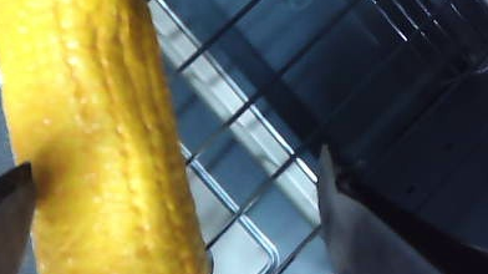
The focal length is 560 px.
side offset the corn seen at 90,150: left: 0.019 m
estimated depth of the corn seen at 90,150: 0.117 m
